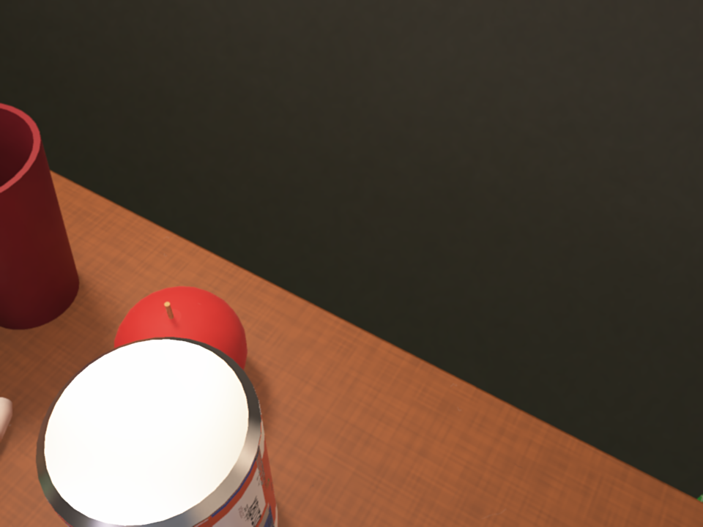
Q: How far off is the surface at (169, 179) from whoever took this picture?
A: 106.8 cm
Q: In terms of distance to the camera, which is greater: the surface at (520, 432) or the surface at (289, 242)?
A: the surface at (289, 242)
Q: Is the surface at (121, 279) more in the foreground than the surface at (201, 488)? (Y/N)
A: N
